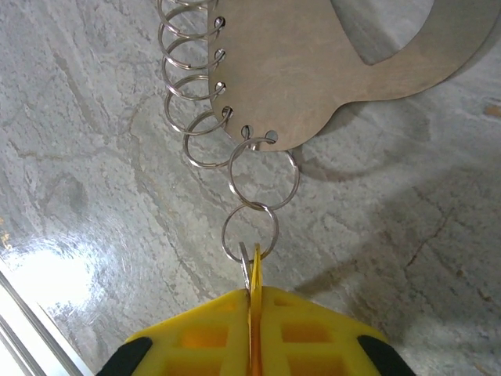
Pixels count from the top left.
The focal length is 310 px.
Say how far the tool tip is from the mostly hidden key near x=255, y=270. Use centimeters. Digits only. 1.4
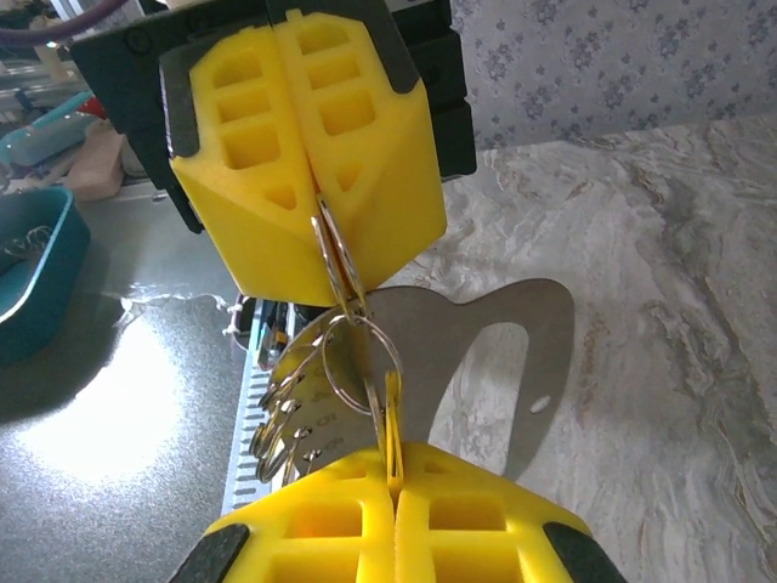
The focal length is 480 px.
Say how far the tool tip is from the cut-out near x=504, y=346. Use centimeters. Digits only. 37.0
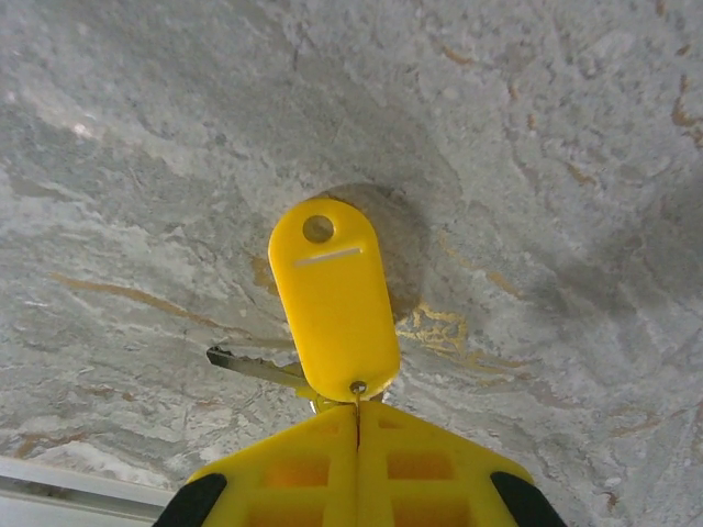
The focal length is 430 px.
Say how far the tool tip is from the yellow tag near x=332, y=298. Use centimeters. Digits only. 2.9
